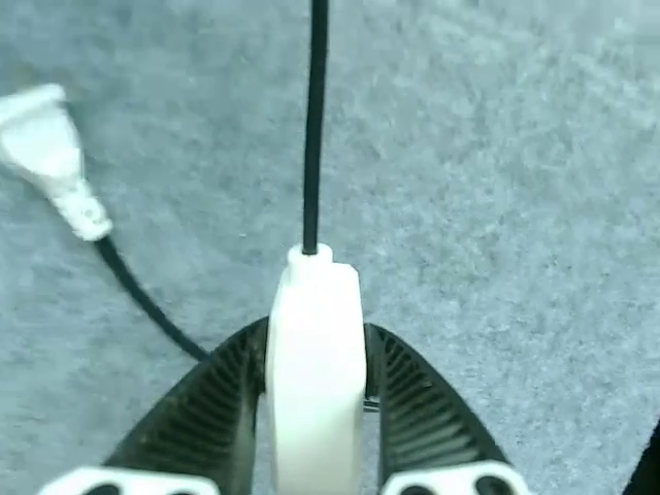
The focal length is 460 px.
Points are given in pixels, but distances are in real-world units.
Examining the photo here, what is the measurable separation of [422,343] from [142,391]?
0.112 m

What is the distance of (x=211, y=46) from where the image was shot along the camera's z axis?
14.0 centimetres

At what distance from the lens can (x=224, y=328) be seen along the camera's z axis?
0.169 metres

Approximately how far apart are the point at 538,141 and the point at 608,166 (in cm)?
4.1

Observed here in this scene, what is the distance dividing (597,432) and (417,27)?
0.740 feet

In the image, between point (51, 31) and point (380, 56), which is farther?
point (380, 56)

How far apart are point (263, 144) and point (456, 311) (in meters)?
0.109

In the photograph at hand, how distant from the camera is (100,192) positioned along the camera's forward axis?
0.468ft

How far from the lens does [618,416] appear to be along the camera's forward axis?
251 millimetres

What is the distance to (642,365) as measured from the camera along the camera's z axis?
0.811 ft

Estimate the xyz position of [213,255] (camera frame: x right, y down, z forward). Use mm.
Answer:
(-44, 2, 160)

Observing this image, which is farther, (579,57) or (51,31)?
(579,57)

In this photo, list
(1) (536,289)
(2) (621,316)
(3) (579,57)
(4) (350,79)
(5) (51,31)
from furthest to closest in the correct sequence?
(2) (621,316) > (1) (536,289) > (3) (579,57) > (4) (350,79) > (5) (51,31)

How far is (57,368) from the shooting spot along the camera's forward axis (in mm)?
156

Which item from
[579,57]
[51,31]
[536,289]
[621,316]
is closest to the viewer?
[51,31]

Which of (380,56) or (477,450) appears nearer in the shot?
(477,450)

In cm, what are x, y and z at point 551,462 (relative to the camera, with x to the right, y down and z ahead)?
(11.1, 11.2, 24.5)

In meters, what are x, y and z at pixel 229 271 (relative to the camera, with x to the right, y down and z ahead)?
(-0.039, 0.008, 0.163)

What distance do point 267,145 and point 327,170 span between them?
0.023 metres

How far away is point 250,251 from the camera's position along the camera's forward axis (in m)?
0.164

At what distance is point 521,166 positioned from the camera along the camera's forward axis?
18.9 centimetres

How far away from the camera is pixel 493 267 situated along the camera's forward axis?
0.200 metres
